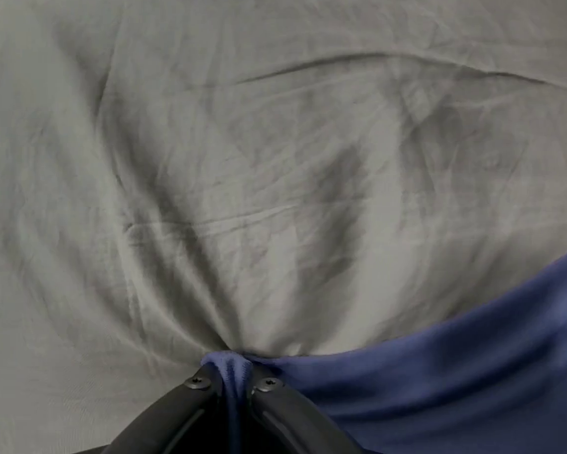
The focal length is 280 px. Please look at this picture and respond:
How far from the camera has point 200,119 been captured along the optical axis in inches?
4.21

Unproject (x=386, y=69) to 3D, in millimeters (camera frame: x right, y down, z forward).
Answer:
(47, -69, 109)

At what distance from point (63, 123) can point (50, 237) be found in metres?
0.06

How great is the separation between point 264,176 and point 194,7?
0.11 metres

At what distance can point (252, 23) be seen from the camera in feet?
0.37

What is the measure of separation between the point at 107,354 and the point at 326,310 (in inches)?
3.81

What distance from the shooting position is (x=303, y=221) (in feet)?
0.36

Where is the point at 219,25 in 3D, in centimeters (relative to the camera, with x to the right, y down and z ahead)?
(-2.7, -10.0, 11.5)

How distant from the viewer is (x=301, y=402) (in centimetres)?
7.3

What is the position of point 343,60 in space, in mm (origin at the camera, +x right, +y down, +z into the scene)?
(28, -71, 108)

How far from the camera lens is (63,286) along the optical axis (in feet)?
0.34

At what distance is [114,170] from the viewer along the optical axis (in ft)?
0.34

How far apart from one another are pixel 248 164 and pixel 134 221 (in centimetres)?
5.1

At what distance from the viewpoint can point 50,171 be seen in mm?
108

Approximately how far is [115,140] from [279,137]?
71mm

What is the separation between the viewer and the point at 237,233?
0.11 metres

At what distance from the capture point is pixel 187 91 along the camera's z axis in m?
0.11

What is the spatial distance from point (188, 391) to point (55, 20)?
0.951 ft
